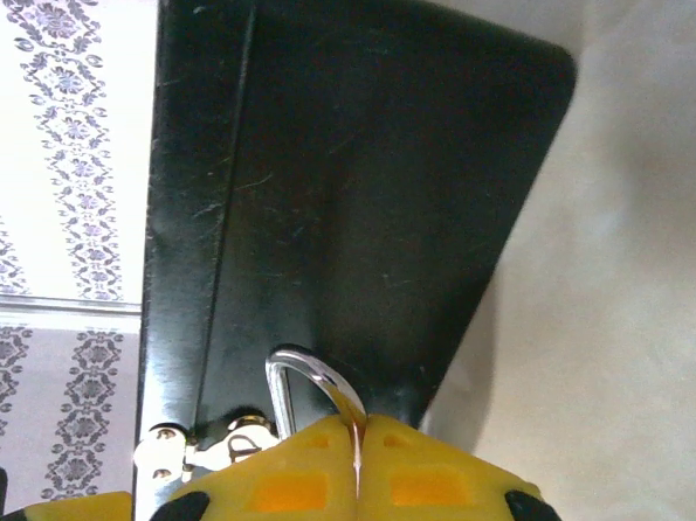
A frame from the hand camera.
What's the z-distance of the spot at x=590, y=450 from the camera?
It's about 89 mm away.
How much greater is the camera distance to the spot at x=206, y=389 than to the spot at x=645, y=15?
About 28 mm.
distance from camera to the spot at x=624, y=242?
Approximately 87 mm.
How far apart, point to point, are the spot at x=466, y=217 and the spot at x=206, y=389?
I get 78 mm.
